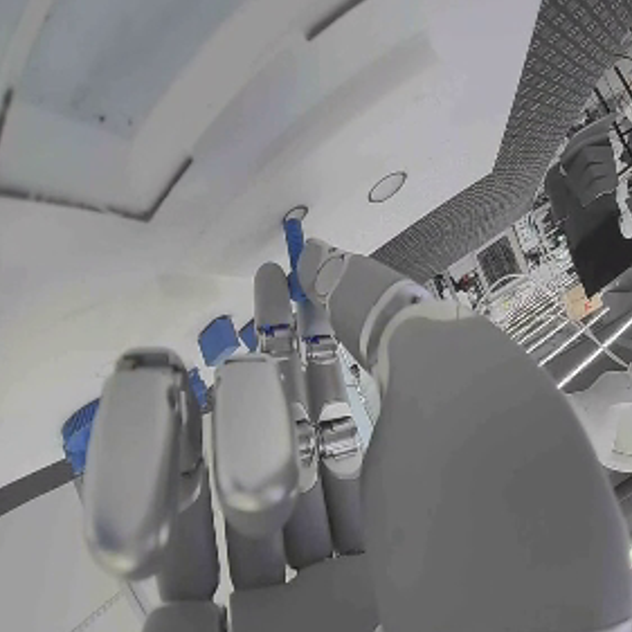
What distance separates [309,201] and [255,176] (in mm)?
35

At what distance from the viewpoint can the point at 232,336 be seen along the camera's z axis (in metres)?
0.182

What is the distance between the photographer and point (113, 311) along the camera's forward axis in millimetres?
112

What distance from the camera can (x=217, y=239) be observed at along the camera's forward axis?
4.56 inches

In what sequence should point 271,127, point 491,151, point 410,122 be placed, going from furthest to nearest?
point 491,151
point 410,122
point 271,127

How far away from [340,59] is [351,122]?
0.99 inches

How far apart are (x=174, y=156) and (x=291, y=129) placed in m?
0.037

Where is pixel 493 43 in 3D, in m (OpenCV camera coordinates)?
(0.059, -0.084, 0.084)

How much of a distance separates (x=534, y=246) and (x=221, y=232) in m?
3.736

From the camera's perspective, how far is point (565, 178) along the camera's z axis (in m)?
1.358

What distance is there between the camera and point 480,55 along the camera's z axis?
3.47 inches

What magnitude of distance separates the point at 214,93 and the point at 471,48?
0.087 m

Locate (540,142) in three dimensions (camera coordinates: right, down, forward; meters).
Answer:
(0.179, -0.126, 0.196)

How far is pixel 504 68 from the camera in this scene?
0.325ft

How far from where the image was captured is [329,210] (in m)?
0.142

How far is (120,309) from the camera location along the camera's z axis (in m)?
0.113

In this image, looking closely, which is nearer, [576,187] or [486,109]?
[486,109]

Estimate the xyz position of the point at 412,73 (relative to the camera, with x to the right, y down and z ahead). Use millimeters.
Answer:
(28, -65, 87)

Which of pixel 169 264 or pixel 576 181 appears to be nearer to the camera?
pixel 169 264

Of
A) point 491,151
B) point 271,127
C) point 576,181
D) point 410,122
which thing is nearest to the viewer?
point 271,127

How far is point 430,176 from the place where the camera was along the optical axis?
0.164 metres

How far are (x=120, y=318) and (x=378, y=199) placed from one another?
131 mm
